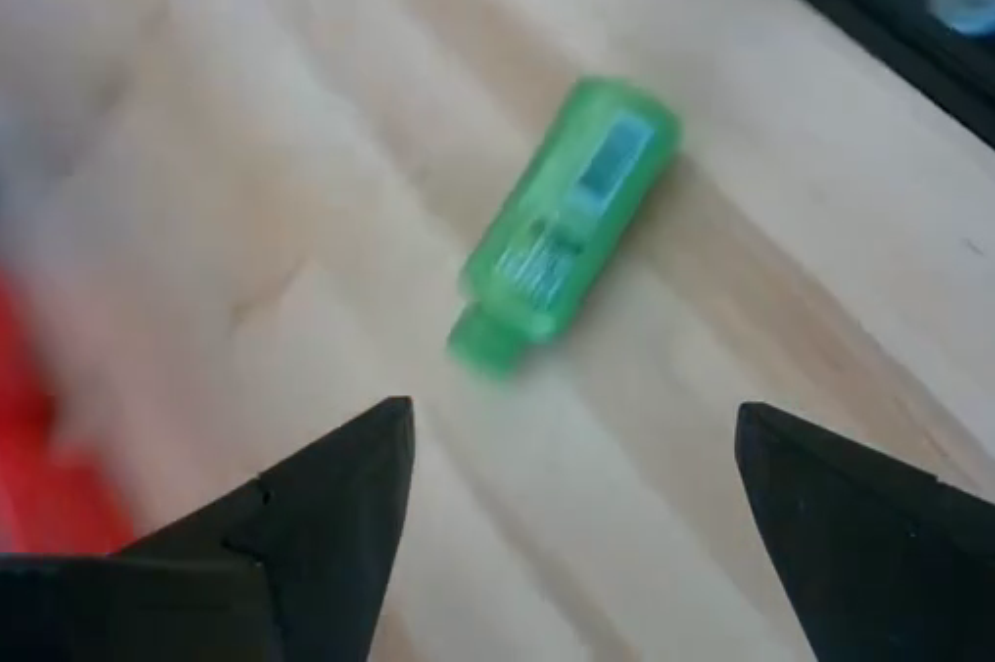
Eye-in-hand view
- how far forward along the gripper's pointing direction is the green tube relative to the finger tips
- 0.097 metres
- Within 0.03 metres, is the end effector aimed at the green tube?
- yes
